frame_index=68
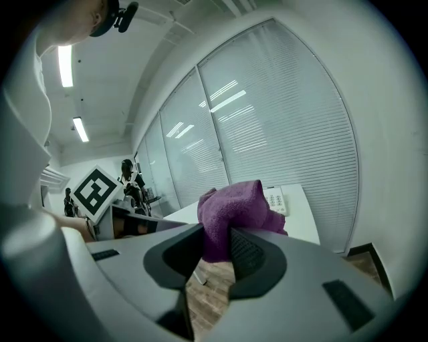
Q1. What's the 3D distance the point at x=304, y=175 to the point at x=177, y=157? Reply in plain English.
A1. 152.9cm

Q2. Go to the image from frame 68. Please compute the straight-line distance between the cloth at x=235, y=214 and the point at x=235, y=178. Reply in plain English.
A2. 89.6cm

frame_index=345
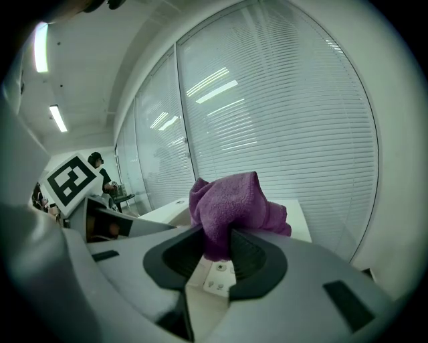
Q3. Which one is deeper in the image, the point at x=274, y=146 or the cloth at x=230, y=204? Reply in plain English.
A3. The point at x=274, y=146 is deeper.

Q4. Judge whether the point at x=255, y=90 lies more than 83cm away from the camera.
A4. no

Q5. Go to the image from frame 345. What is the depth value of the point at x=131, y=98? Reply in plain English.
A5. Close to 123.8cm.

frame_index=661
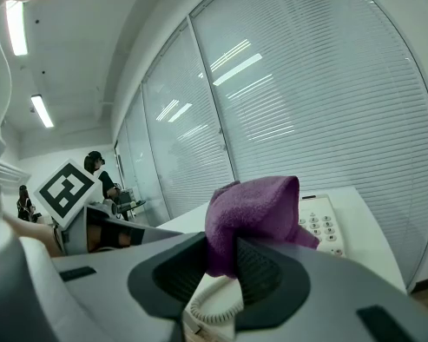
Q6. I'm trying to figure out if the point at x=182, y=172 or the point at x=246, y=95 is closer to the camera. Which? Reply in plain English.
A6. Should be the point at x=246, y=95.

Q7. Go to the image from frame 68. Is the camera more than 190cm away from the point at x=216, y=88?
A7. no

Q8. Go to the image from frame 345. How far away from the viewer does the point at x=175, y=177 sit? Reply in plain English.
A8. It's about 86.5cm away.

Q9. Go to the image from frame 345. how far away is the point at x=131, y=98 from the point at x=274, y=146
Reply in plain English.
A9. About 226.1cm, straight-line.

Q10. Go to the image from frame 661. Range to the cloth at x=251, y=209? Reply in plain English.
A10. Close to 8.9cm.

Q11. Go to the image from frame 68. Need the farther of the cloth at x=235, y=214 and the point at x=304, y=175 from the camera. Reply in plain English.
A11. The point at x=304, y=175 is further away.

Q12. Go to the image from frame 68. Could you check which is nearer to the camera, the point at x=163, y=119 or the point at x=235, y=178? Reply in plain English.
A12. The point at x=235, y=178 sits closer.

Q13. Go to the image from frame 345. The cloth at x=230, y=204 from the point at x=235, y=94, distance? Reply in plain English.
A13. Straight line: 61.1cm.

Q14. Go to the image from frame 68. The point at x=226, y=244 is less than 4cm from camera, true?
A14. no

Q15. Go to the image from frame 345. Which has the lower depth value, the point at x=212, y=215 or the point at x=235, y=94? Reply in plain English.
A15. The point at x=212, y=215 is the nearer one.

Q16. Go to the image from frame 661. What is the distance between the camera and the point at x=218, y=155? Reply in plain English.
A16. It's about 86.0cm away.

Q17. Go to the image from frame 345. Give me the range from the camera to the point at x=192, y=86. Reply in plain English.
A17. I'd say 60.6cm.

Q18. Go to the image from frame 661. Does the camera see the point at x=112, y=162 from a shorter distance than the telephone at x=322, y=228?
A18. no

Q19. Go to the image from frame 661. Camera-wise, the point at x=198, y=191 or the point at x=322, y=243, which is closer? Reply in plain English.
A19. The point at x=322, y=243 is closer.

